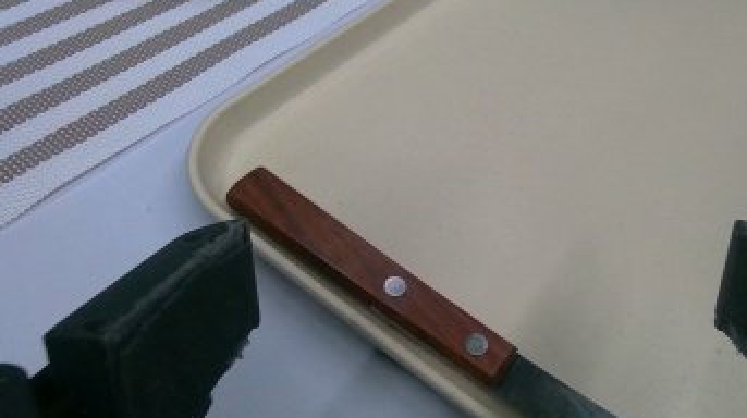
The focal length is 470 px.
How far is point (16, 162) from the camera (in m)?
0.157
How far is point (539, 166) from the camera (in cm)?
18.0
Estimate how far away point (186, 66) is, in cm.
19.2
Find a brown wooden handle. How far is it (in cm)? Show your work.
Position in the image: (369, 275)
Endpoints: (238, 182), (503, 372)
Size in the image = sqrt((503 - 238)**2 + (372 - 182)**2) = 326 px
Real size ~ 9.8 cm
Depth = focal length * real size / size in the image = 470 * 9.8 / 326 = 14.1 cm
